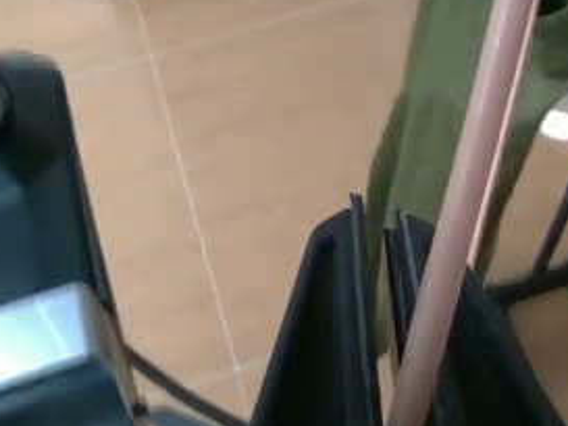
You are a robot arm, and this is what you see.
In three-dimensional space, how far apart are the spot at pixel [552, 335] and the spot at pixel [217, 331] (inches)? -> about 22.8 inches
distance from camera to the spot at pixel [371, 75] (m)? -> about 1.477 metres
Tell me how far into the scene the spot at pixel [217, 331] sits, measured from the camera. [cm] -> about 119.1 centimetres
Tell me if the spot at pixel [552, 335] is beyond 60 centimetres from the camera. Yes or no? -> yes
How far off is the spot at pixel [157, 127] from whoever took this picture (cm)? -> about 146.7 centimetres
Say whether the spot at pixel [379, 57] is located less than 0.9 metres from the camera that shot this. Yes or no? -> no
